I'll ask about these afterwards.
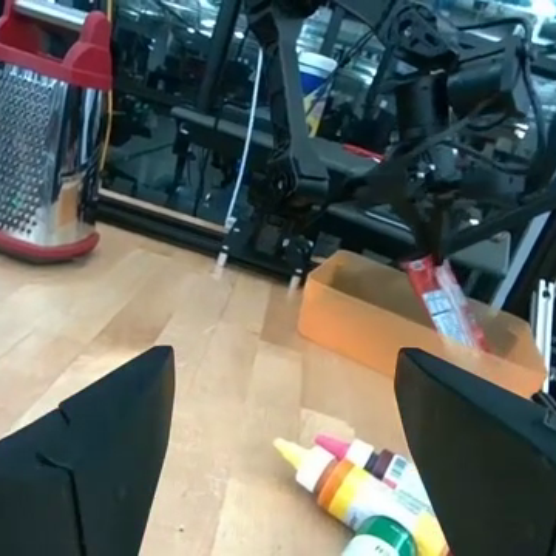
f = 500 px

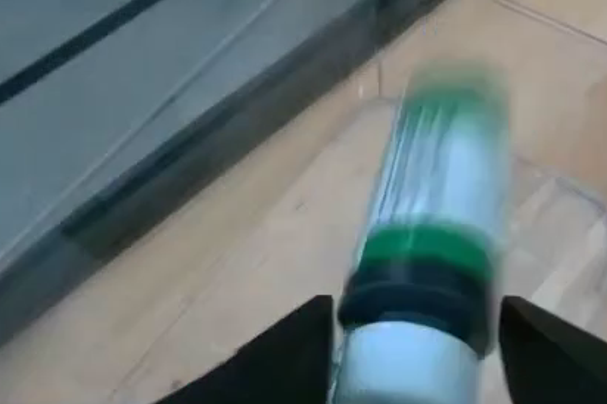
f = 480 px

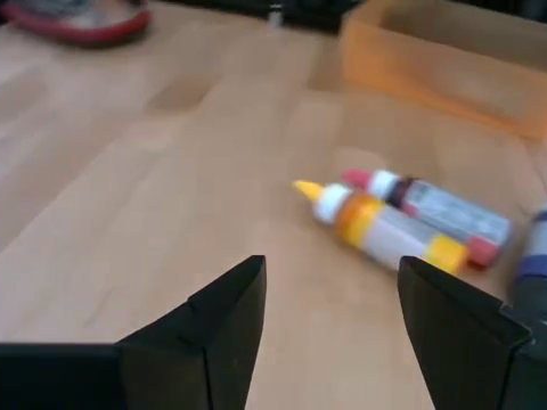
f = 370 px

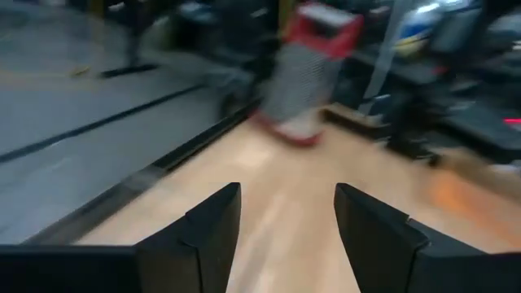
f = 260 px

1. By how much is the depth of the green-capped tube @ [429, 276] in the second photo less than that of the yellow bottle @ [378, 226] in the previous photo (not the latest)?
0.137 meters
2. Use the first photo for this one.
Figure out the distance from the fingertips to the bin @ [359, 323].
About 0.442 meters
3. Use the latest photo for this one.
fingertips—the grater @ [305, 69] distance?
About 0.437 meters
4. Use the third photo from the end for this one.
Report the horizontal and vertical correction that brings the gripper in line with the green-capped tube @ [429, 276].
0.001 meters to the right, then 0.015 meters up
